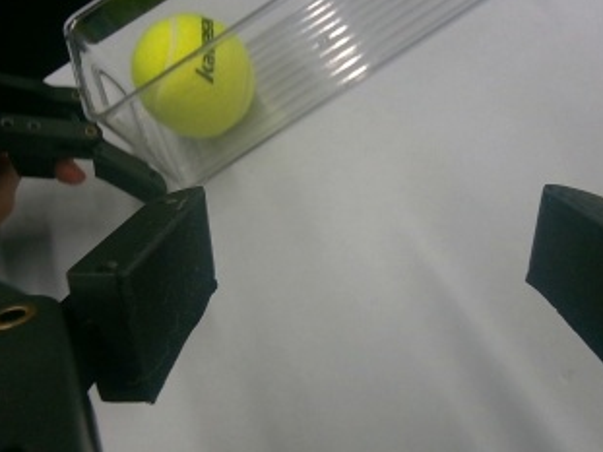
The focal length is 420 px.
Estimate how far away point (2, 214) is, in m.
0.227
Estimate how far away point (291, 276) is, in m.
0.210
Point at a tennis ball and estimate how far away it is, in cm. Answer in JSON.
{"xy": [198, 99], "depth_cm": 22.3}
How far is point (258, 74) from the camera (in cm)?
28.5
